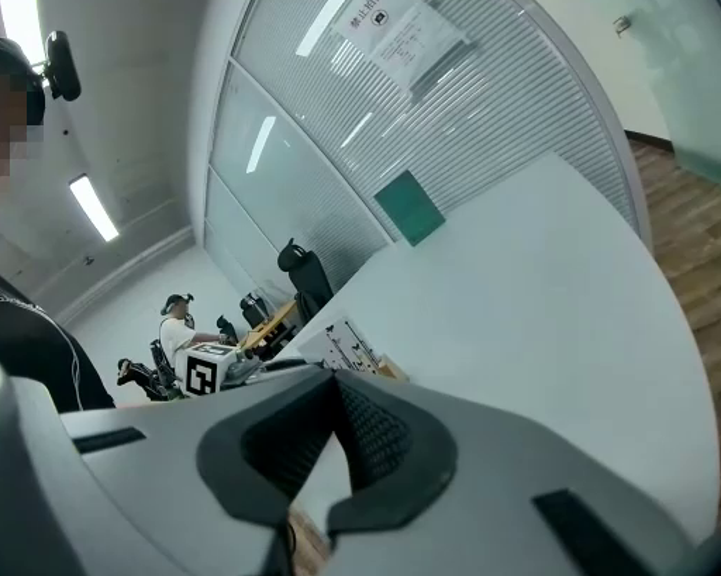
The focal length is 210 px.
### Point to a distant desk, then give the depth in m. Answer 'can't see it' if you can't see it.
column 268, row 327, 1.89 m

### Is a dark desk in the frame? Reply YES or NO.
NO

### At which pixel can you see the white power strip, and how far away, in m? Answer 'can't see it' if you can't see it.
can't see it

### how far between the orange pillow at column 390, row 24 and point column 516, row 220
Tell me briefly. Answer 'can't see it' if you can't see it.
can't see it

